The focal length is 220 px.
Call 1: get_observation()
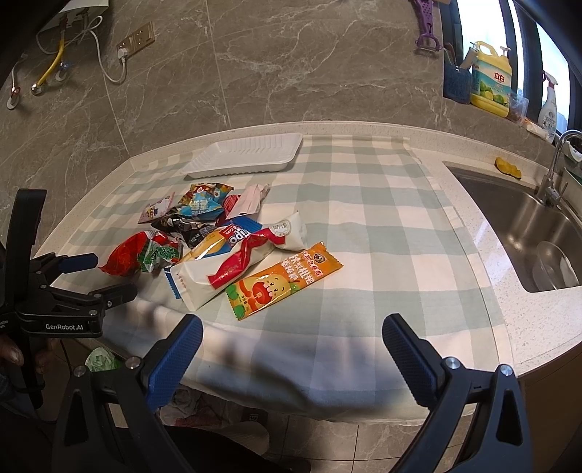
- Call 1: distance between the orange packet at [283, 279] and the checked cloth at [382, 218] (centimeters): 17.6
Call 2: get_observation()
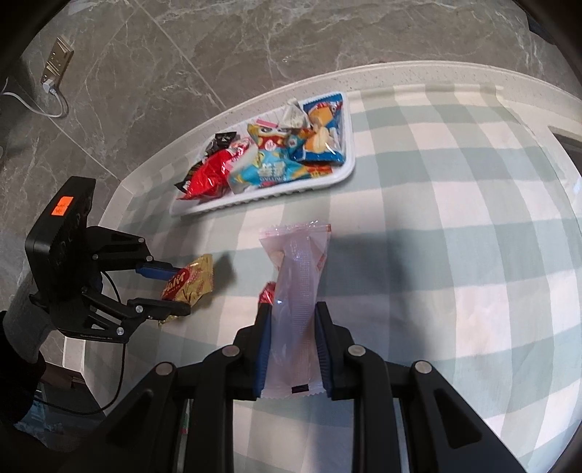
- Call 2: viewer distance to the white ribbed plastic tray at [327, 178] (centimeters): 20.0
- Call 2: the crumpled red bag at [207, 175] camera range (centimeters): 26.9
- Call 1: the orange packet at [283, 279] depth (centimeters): 24.4
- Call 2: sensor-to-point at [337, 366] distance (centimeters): 7.3
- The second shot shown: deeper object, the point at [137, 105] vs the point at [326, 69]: point at [137, 105]
